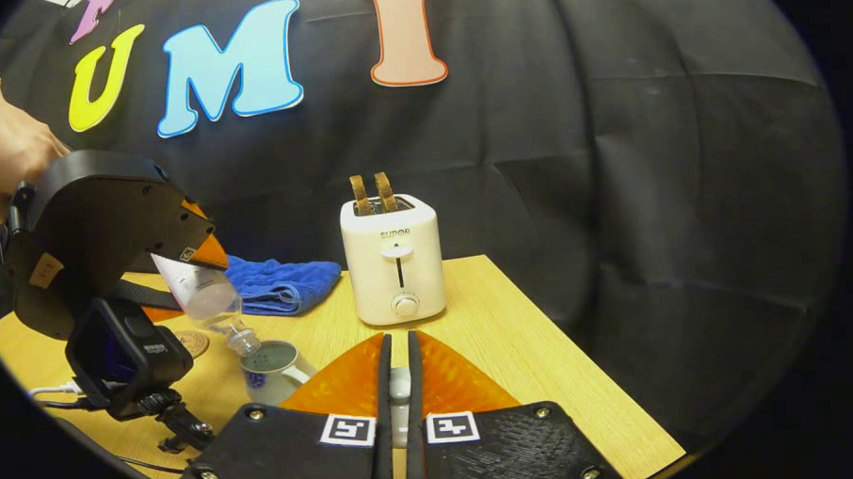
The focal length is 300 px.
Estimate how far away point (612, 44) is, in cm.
35.5
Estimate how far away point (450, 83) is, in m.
0.561
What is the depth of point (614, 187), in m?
0.410
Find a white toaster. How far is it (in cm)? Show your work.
Position in the image: (392, 240)
Edges: (347, 266), (439, 252)
Size in the image = √((439 − 347)² + (266 − 252)²) = 93 px
Physical size ≈ 11.5 cm
Depth = focal length × physical size ÷ size in the image = 300 × 11.5 ÷ 93 = 37.1 cm
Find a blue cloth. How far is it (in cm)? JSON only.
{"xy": [283, 289], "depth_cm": 42.7}
